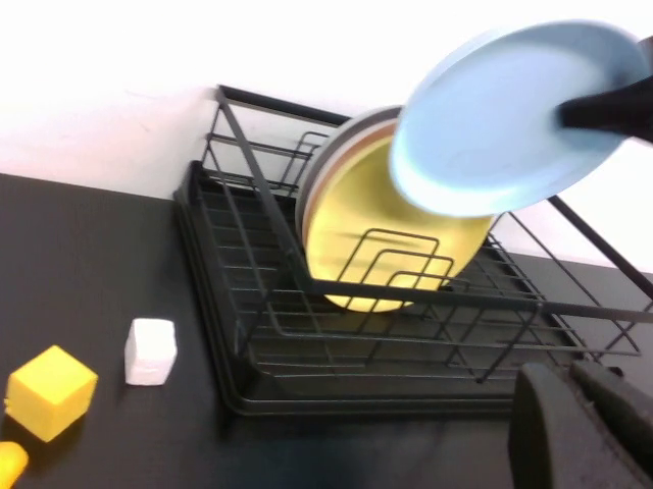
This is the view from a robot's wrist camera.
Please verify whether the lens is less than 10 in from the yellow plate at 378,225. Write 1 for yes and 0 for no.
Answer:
0
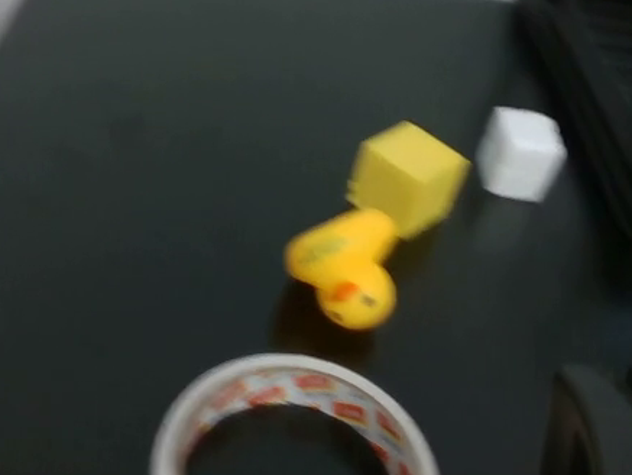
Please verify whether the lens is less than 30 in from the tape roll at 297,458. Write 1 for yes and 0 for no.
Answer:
1
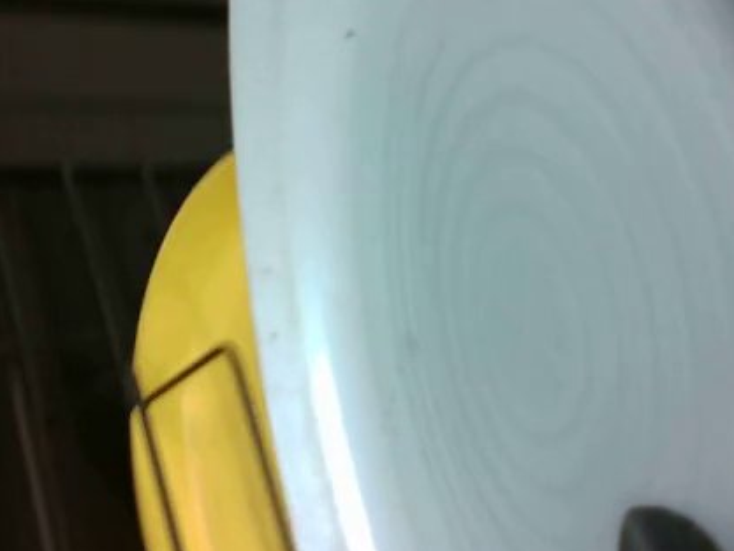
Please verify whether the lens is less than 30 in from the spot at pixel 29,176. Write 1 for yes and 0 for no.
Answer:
1
